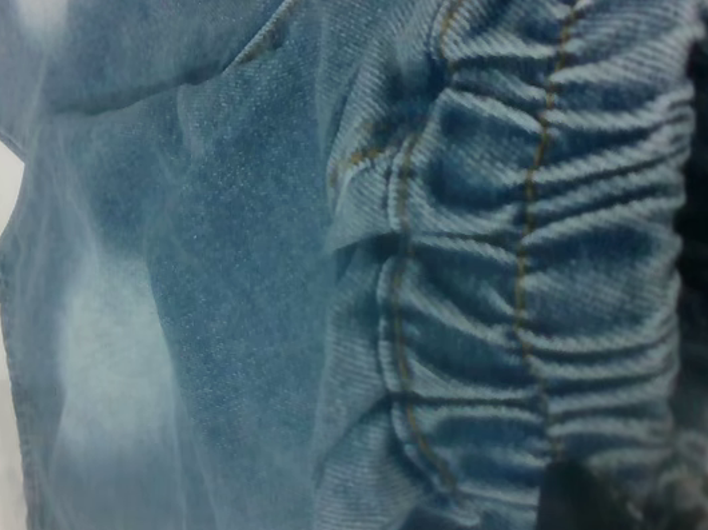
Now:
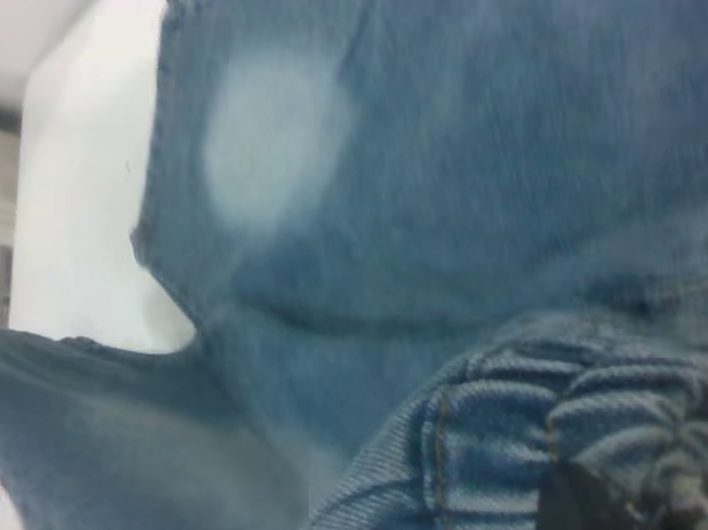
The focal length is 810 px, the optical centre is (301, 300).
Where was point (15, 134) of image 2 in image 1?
out of view
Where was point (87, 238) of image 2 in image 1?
out of view
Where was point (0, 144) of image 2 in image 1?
out of view
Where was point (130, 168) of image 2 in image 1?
out of view
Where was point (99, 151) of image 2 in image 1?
out of view
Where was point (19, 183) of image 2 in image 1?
out of view
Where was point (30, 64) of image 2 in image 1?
out of view
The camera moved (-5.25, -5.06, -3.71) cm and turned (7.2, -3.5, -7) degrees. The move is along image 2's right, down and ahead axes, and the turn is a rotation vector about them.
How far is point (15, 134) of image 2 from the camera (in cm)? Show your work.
In image 1: out of view, so can't triangulate
Depth ~ 100.6 cm
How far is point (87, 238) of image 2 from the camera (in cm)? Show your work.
In image 1: out of view, so can't triangulate
Depth ~ 72.6 cm
